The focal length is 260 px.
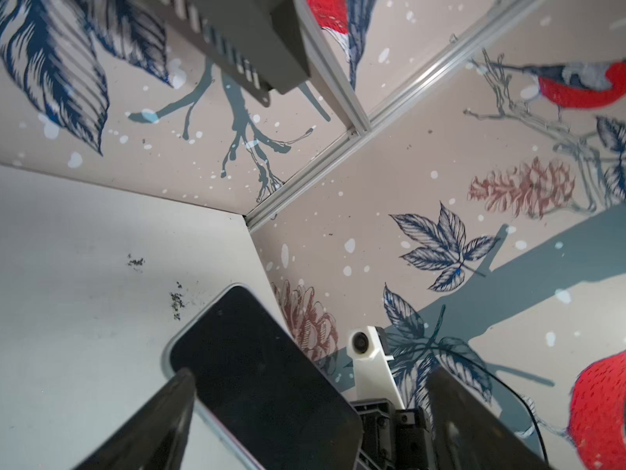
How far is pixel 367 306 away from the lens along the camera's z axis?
65.1 cm

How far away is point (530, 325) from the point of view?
0.51m

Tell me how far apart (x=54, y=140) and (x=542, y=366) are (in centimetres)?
87.7

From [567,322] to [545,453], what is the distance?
0.22m

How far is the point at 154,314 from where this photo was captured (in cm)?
41.5

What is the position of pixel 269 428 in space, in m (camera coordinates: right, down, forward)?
(-0.025, 0.106, 0.156)

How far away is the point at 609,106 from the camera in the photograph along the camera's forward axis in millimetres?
477

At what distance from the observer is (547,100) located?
52.2 centimetres

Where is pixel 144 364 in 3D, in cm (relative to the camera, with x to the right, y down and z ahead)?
(-23.5, 16.8, 36.7)

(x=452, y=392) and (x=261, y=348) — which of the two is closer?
(x=452, y=392)

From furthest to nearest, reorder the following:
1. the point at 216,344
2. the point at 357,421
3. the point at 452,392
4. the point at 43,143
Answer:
the point at 43,143 → the point at 357,421 → the point at 216,344 → the point at 452,392

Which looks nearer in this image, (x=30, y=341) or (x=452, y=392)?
(x=452, y=392)

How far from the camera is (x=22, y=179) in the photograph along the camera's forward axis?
0.35 metres

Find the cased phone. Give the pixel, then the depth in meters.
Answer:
[261,387], 0.164 meters

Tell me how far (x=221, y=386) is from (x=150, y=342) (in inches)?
12.18

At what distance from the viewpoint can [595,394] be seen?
463 millimetres

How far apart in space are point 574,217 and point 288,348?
585 mm

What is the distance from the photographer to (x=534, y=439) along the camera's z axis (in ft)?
1.62
